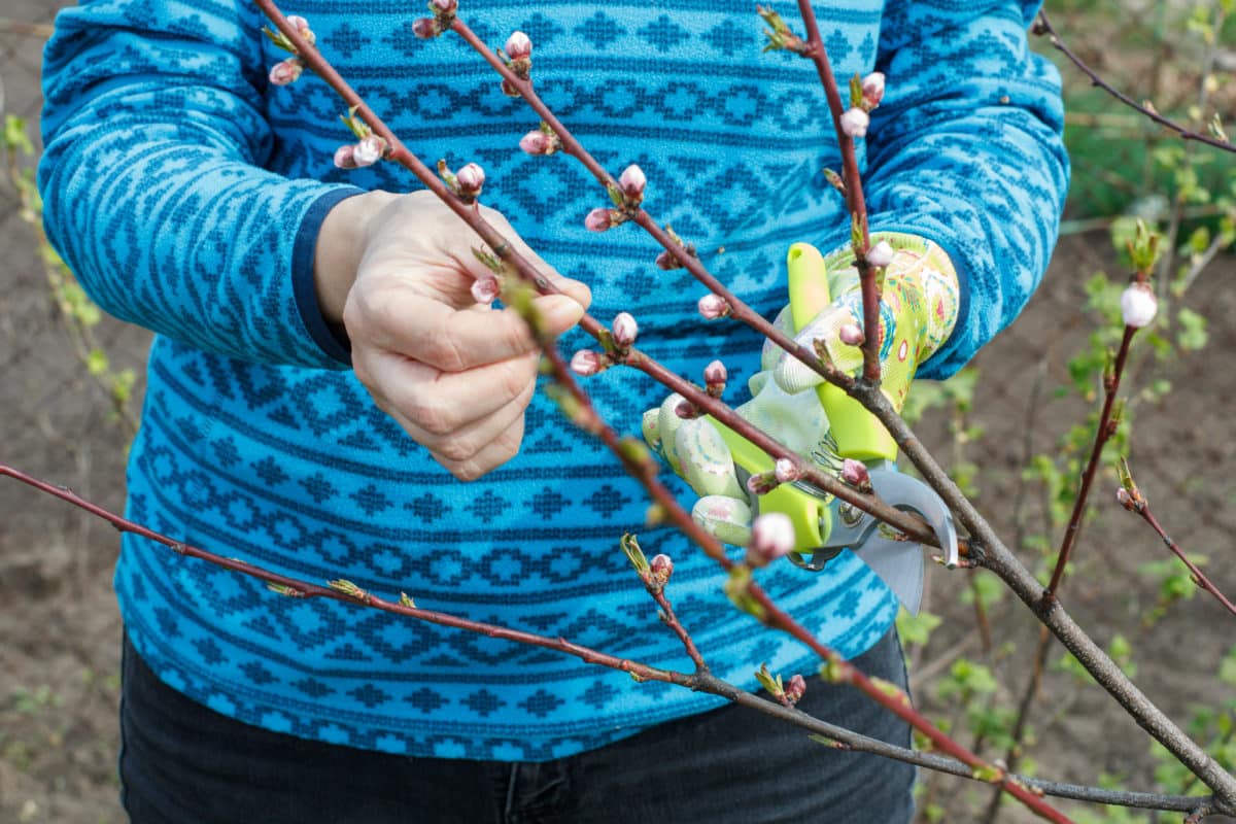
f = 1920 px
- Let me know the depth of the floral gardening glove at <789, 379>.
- It's 83.7 centimetres away.
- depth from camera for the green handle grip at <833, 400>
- That's 86.1 centimetres.
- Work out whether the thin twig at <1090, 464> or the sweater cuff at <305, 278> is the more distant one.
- The sweater cuff sits farther back.
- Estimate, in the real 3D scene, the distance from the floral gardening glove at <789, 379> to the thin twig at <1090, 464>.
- Best guess: 15.7 centimetres.
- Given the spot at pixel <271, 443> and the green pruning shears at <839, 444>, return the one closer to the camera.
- The green pruning shears at <839, 444>.
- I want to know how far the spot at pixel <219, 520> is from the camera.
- Roughly 105.9 centimetres from the viewpoint.
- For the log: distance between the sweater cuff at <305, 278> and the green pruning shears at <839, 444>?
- Estimated: 25.3 centimetres.
